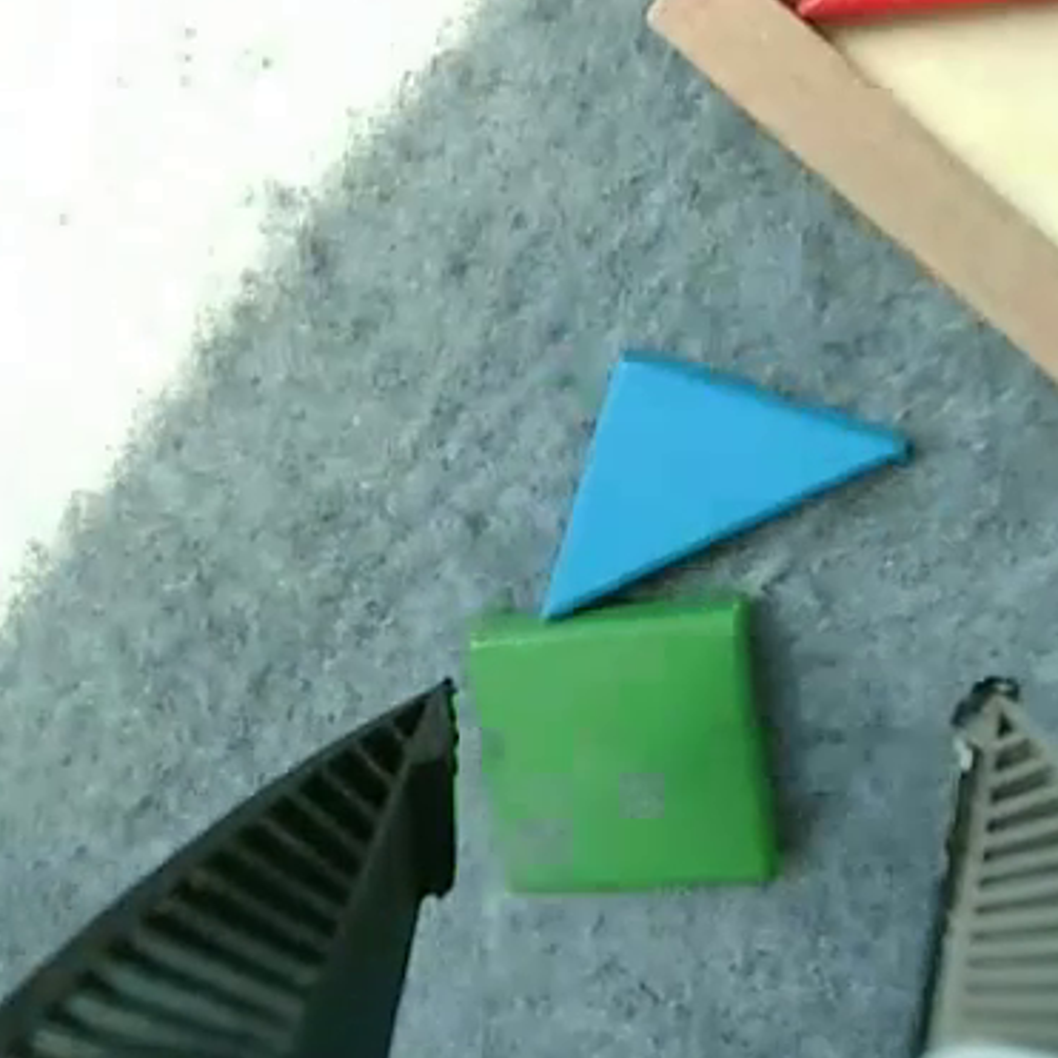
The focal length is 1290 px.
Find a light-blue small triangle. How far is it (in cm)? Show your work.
Position in the image: (700, 469)
Endpoints: (645, 355), (731, 538)
Apparent size = √((731 - 645)² + (538 - 355)²) = 202 px
Real size ≈ 2.4 cm
Depth = focal length × real size / apparent size = 1290 × 2.4 / 202 = 15.3 cm
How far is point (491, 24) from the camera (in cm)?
15.1
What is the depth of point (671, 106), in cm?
14.9
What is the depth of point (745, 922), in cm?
17.4
